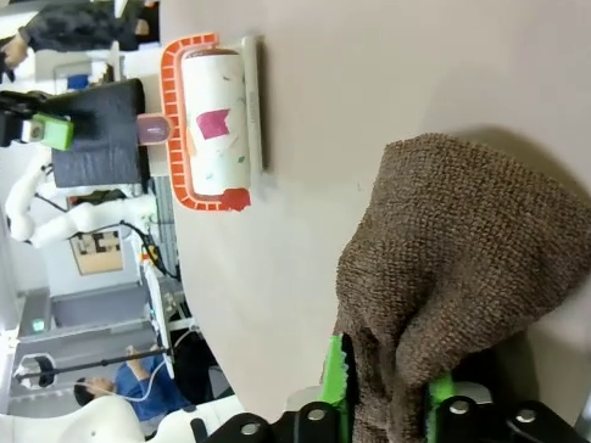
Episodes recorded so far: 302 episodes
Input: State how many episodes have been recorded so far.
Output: So far, 302 episodes have been recorded.
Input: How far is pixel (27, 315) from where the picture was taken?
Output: It's roughly 4915 millimetres from the lens.
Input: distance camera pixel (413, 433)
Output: I'd say 123 millimetres.
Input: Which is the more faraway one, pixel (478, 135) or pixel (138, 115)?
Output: Pixel (138, 115), I'd say.
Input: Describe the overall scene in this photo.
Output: A gripper with green fingertips is holding a bunched brown cloth over a pale tabletop, with a white roller in an orange frame lying nearby. The view is turned sideways, and along the left side there is a room with white robot arms and other equipment. A couple of people are partly visible in the background.
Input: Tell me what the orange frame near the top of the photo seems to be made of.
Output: It seems to be made of plastic.
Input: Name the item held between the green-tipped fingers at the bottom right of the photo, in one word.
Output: Cloth
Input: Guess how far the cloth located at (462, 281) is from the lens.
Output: Somewhere near 110 millimetres.
